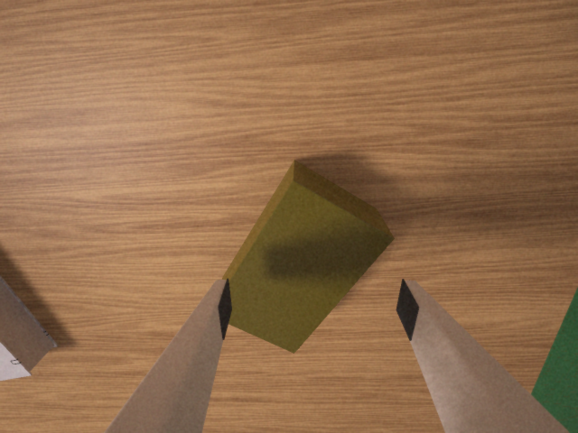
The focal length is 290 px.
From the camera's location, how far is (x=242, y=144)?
0.16 m

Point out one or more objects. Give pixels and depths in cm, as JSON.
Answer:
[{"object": "block", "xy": [302, 258], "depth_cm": 14.7}]

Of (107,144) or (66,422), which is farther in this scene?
(66,422)

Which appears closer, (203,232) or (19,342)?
(203,232)

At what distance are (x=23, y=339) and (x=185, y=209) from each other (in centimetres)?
16.2

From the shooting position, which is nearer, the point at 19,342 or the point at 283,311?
the point at 283,311

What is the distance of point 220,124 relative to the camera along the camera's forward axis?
0.16 meters

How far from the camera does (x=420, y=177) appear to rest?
16.5 centimetres

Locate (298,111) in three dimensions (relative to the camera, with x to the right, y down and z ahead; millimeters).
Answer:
(5, -55, 152)

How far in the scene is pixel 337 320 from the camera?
0.696 feet

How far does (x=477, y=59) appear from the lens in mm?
140

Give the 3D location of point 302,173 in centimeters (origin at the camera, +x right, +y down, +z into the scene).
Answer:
(0.7, -2.2, 14.8)

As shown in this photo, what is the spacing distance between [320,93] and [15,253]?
223 millimetres

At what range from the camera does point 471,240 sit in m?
0.18

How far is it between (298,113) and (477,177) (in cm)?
10.6

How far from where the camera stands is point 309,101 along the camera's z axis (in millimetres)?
150

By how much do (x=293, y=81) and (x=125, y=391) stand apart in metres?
0.29

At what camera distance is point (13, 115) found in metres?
0.16
